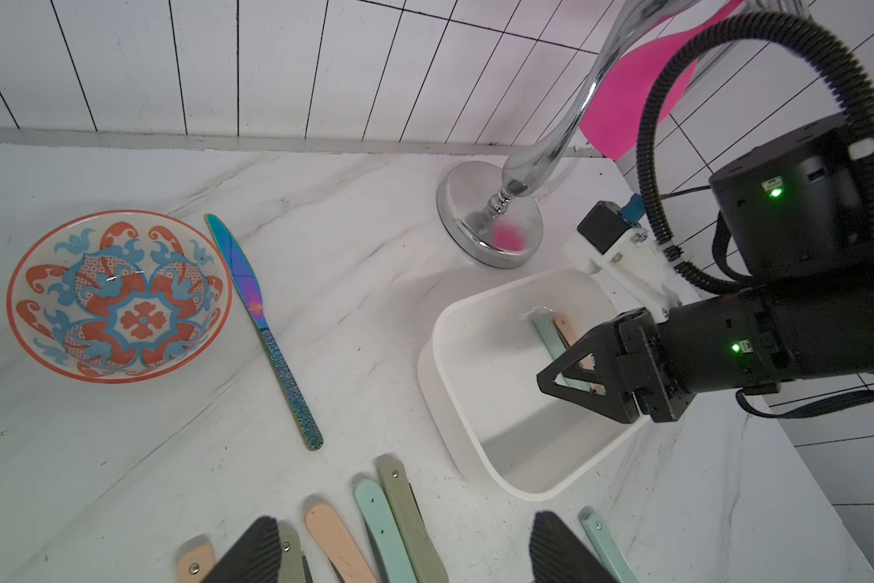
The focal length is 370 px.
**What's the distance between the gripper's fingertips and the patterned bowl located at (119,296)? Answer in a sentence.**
It measures 28.8 centimeters.

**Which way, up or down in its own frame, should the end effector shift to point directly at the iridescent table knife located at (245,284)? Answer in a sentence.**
Move down.

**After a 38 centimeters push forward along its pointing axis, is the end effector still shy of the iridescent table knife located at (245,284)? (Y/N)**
N

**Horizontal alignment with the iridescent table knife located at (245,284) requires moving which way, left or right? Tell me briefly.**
Left.

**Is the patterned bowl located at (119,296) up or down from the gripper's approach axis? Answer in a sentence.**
It's down.

